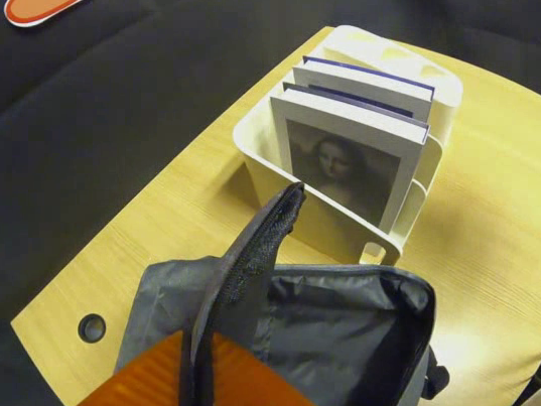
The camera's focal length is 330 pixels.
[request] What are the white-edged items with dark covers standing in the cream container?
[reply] They look like books
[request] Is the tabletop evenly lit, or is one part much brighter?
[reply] Brighter at the lower right
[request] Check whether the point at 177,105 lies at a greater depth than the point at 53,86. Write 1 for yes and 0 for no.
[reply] 1
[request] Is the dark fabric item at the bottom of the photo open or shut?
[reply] It is open, with its inside showing.
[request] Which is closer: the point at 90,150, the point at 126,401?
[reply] The point at 126,401
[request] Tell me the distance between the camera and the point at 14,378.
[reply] 40 cm
